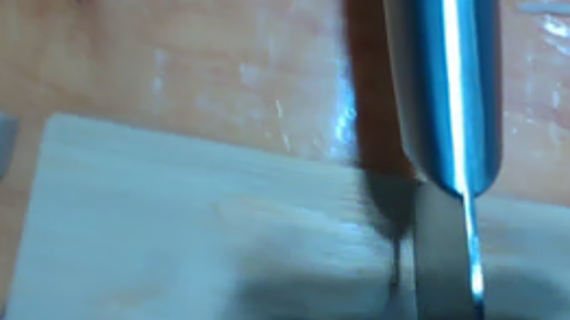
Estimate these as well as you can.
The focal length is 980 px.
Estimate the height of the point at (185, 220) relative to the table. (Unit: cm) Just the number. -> 1.7
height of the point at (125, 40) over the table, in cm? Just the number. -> 0.0
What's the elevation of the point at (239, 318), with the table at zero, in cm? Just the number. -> 1.7
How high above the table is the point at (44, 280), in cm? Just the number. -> 1.7
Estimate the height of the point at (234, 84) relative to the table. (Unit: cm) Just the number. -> 0.0
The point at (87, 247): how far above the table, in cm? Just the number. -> 1.7
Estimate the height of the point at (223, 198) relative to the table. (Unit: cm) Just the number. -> 1.7
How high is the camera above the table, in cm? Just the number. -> 31.1
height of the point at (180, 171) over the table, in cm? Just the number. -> 1.7
